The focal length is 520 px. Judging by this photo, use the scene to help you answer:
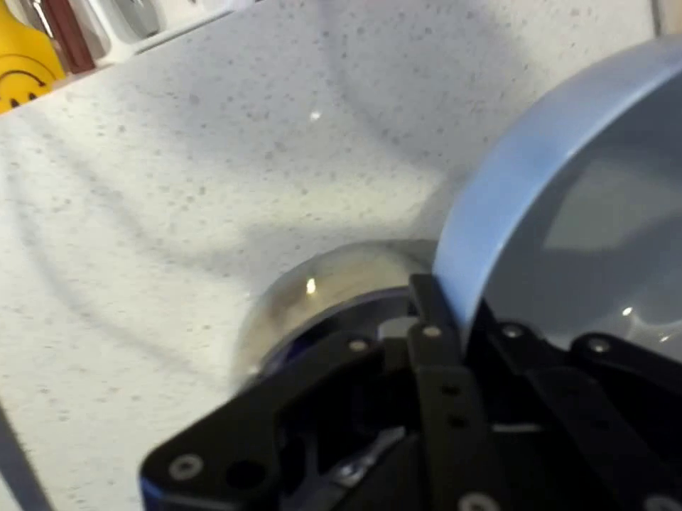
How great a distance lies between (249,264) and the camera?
0.317 m

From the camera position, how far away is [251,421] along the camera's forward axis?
0.095 m

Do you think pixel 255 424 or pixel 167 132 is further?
pixel 167 132

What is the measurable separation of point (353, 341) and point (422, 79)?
228mm

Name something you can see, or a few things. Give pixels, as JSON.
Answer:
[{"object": "pot", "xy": [326, 279]}]

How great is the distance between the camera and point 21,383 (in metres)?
0.310

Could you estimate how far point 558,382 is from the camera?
100mm

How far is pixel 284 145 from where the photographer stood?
30.2 centimetres

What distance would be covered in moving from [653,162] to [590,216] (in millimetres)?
27

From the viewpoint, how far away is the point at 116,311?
30.9 centimetres

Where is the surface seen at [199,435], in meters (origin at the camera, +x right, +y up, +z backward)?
(-0.025, -0.032, -0.092)

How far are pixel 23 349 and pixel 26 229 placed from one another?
73 millimetres

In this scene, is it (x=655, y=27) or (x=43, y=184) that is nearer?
(x=43, y=184)

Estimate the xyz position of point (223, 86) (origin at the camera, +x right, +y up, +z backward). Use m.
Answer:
(-0.065, 0.093, -0.287)

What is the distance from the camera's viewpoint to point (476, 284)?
0.439 ft

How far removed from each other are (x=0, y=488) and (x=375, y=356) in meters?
0.327

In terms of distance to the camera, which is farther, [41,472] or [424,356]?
[41,472]

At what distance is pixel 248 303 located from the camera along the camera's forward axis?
324mm
